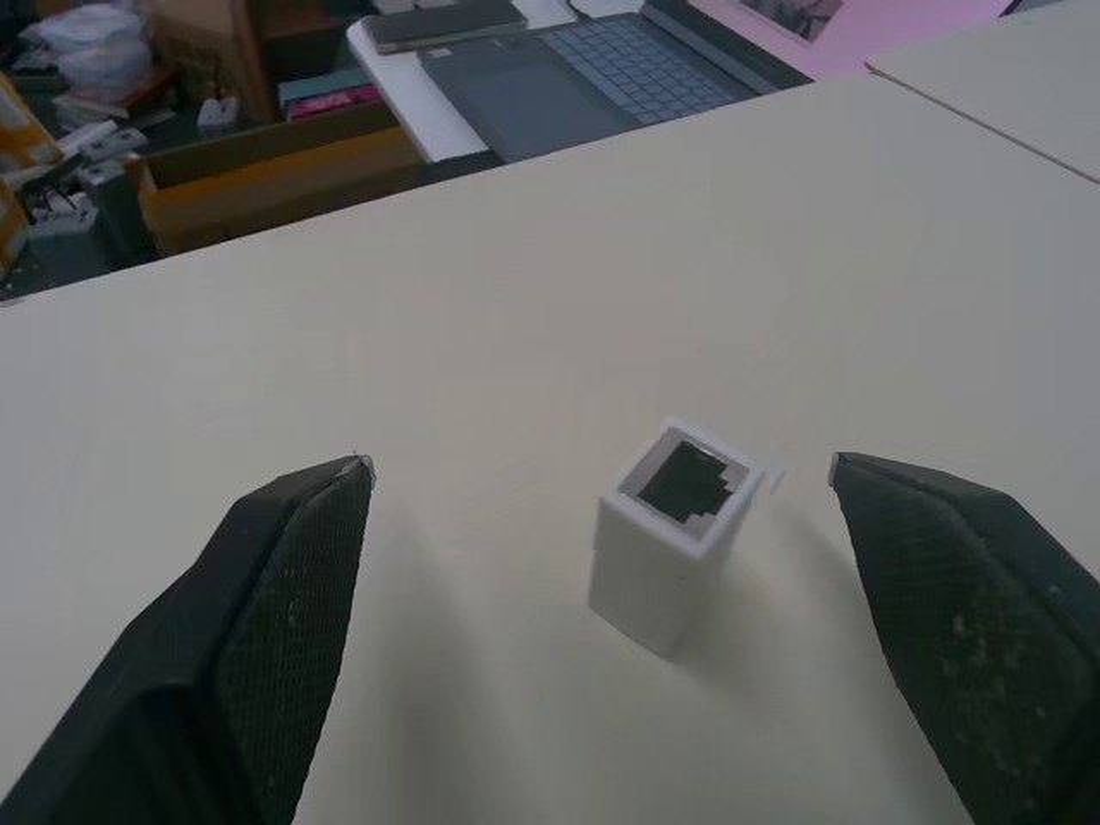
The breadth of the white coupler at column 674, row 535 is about 17 millimeters.
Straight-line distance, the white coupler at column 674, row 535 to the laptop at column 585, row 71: 520 millimeters.
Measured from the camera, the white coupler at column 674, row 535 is 89 millimeters away.
